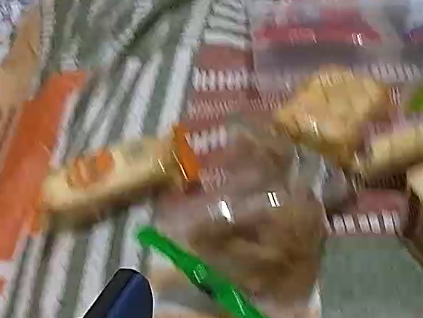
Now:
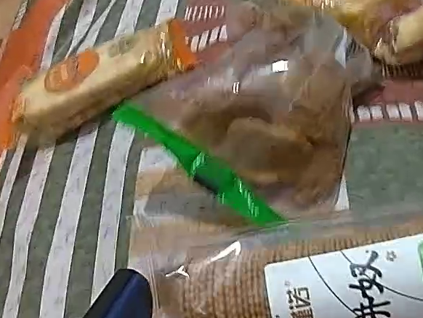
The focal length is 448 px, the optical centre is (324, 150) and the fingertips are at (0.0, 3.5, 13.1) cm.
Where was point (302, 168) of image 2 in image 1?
[284, 278]
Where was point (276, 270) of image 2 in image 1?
out of view
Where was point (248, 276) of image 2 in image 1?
out of view
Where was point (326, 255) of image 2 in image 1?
out of view
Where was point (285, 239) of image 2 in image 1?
out of view
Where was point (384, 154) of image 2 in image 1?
[353, 263]
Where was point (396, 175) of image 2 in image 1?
[361, 281]
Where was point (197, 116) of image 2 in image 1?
[199, 238]
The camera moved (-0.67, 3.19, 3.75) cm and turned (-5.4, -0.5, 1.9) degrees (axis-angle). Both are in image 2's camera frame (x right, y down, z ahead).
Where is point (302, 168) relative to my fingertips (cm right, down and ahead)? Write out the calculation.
In image 1: (284, 278)
Lens distortion: too large to triangulate
Depth by eye ≈ 15.6 cm
Right of the camera = (x - centre x) · depth / focal length = (302 - 324) · 15.6 / 448 = -0.8 cm
Down from the camera = (y - centre y) · depth / focal length = (168 - 150) · 15.6 / 448 = 0.6 cm
From the fingertips = (right, down, depth) - fingertips = (-0.8, 0.6, 15.6) - (0.0, 3.5, 13.1) = (-0.8, -2.9, 2.5) cm
Would the fingertips close on that exact spot? no
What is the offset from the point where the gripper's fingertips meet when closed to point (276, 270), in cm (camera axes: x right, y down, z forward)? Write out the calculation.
In image 1: out of view, so can't triangulate
Depth by eye ≈ 11.1 cm
Right of the camera = (x - centre x) · depth / focal length = (276 - 324) · 11.1 / 448 = -1.2 cm
Down from the camera = (y - centre y) · depth / focal length = (270 - 150) · 11.1 / 448 = 3.0 cm
From the fingertips = (right, down, depth) - fingertips = (-1.2, 3.0, 11.1) - (0.0, 3.5, 13.1) = (-1.2, -0.5, -2.0) cm
Would the fingertips close on that exact spot? yes
